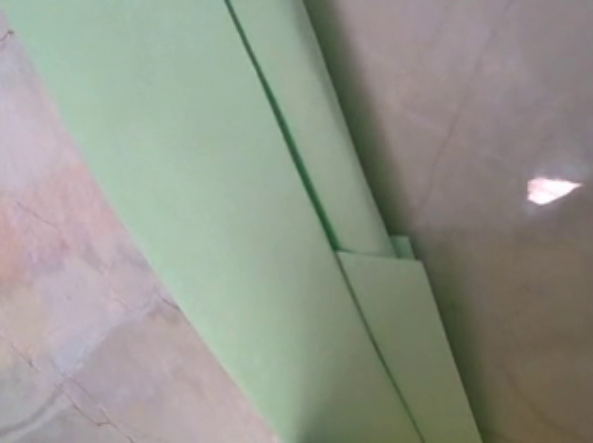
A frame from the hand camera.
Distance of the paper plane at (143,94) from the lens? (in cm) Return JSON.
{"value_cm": 8.6}

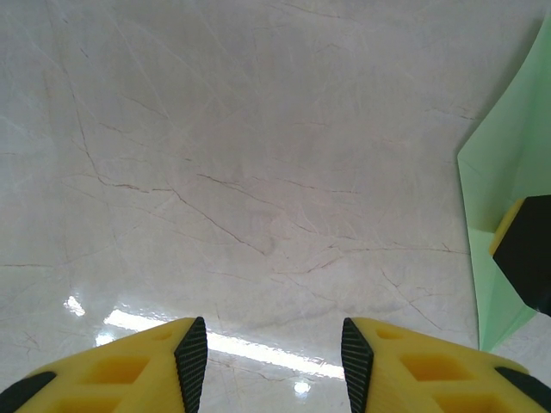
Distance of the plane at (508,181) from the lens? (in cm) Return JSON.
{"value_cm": 20.8}

